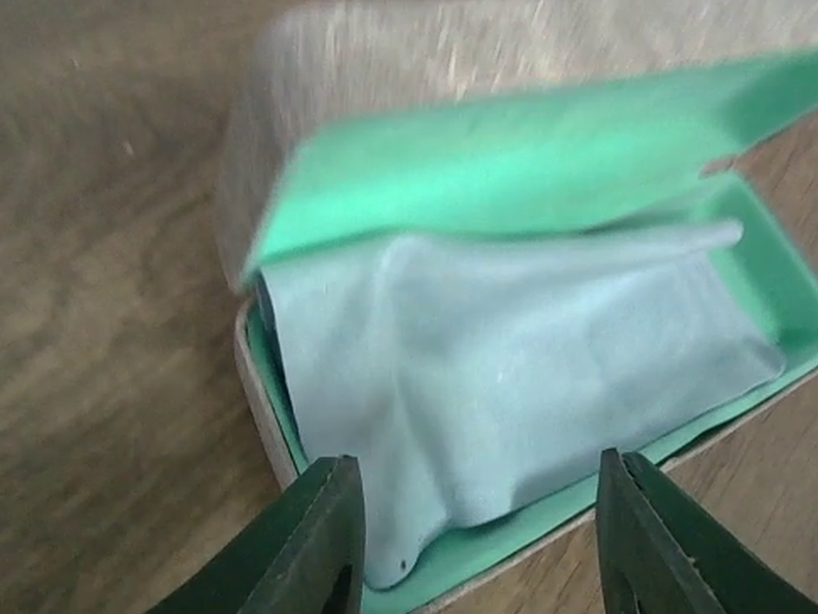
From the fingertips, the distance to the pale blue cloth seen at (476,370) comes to 50mm.
